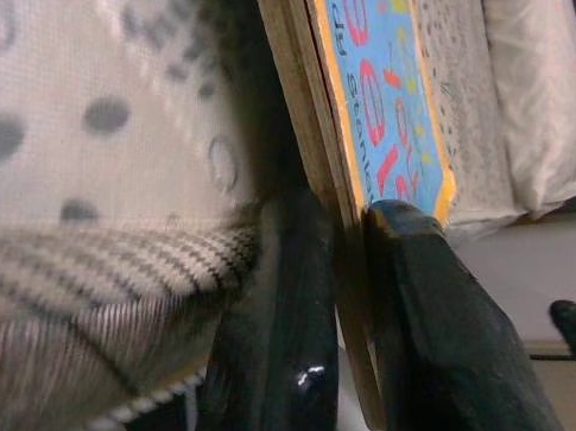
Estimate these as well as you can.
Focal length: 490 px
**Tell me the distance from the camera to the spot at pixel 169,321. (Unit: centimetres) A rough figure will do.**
8

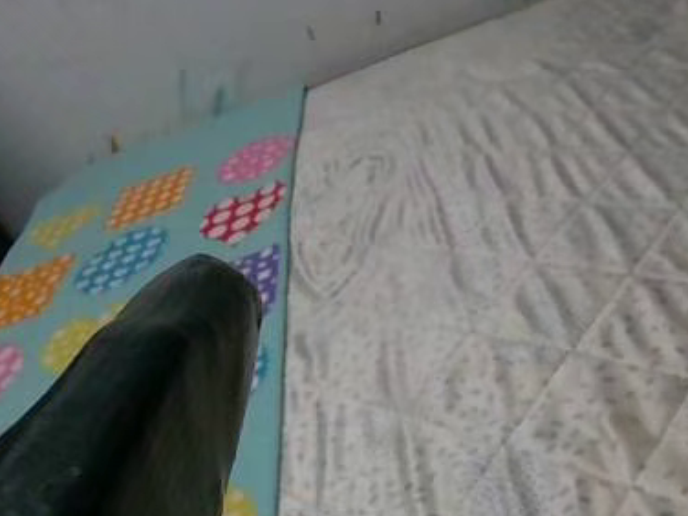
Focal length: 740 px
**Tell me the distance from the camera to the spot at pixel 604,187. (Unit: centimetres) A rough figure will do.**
72

